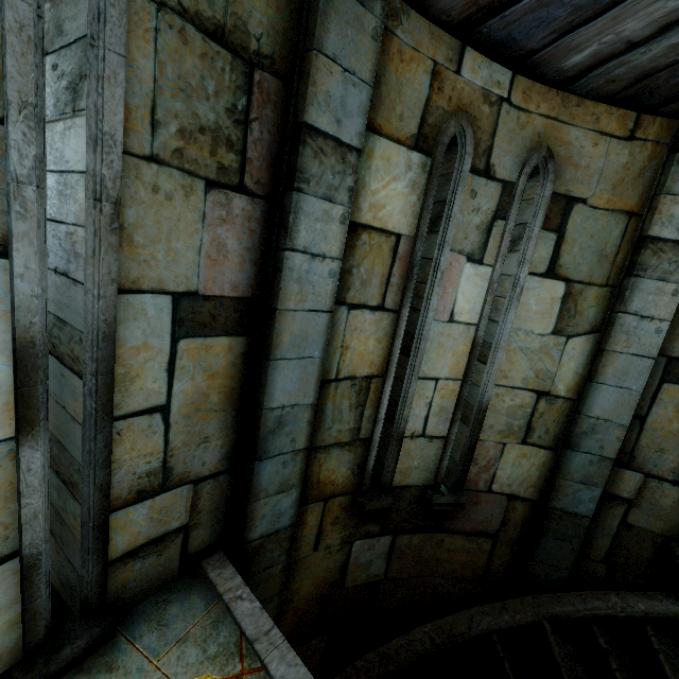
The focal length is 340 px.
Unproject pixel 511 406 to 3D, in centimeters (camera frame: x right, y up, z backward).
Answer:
(185, -72, -365)

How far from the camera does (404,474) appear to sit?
3.61 meters

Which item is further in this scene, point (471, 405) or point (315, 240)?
point (471, 405)

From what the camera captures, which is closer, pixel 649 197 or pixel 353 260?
pixel 353 260

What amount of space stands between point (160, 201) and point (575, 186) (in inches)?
137

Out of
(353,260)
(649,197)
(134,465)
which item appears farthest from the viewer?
(649,197)

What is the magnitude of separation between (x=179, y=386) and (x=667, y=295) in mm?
4324

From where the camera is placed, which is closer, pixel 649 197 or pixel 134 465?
pixel 134 465

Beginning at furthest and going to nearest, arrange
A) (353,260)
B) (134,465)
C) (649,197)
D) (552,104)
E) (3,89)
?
1. (649,197)
2. (552,104)
3. (353,260)
4. (134,465)
5. (3,89)

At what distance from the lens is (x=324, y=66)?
196 centimetres

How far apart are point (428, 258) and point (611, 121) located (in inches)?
80.1

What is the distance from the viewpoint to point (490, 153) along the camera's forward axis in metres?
2.93

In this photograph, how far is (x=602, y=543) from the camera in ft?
12.7

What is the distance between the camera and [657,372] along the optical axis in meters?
3.45

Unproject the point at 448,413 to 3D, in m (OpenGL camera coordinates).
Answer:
(1.14, -0.77, -3.55)

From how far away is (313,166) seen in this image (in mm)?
2094

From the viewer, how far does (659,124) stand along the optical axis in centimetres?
305

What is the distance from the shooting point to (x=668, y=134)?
3.06 m

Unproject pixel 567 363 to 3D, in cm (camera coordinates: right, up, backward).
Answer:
(238, -25, -356)

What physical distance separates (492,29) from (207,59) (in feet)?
6.66

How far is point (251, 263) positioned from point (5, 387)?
1.30 metres

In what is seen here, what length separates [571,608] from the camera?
150 inches

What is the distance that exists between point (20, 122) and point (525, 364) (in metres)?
3.99
